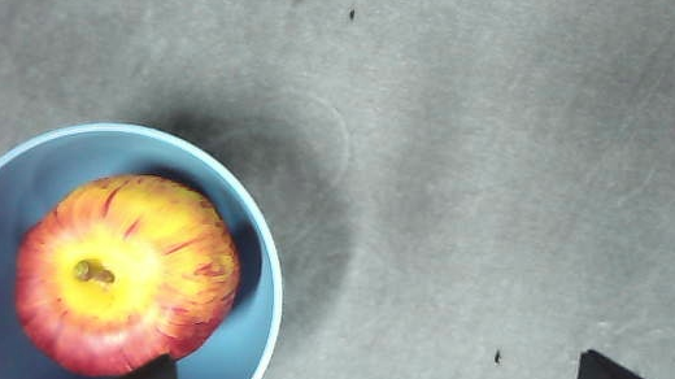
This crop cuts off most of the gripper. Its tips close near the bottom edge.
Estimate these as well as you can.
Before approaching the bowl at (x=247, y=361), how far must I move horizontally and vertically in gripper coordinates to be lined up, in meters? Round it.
left by 0.05m / down by 0.05m
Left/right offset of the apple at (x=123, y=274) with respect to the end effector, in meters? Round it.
left by 0.09m
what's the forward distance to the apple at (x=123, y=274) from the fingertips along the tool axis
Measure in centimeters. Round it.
roughly 7cm
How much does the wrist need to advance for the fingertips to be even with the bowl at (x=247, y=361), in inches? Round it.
roughly 3in
